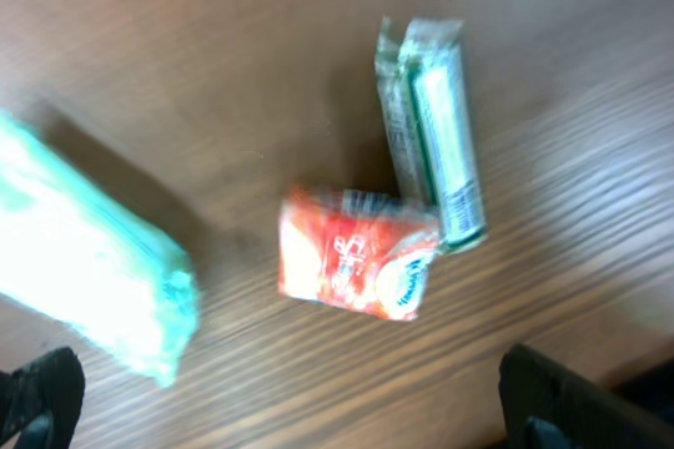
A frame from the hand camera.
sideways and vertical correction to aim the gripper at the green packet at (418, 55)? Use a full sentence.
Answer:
The sideways and vertical offset from the gripper's axis to the green packet at (418, 55) is 0.051 m right and 0.062 m up.
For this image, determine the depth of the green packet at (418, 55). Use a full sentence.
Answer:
In this image, the depth of the green packet at (418, 55) is roughly 0.162 m.
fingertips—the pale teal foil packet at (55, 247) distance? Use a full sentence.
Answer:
The Euclidean distance from the gripper fingertips to the pale teal foil packet at (55, 247) is 0.120 m.
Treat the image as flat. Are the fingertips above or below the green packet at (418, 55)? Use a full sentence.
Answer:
In the image, the fingertips are below the green packet at (418, 55).
